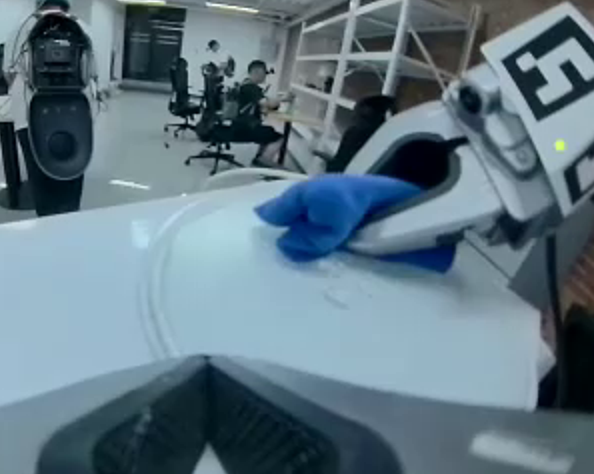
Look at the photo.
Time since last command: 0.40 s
Can you tell how far the spot at (341, 305) is from the camera?
Answer: 0.18 metres
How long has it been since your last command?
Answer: 0.40 s
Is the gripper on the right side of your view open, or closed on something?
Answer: It is closed on something it is holding.
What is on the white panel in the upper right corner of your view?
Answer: A black and white square marker
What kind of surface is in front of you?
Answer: A smooth white tabletop
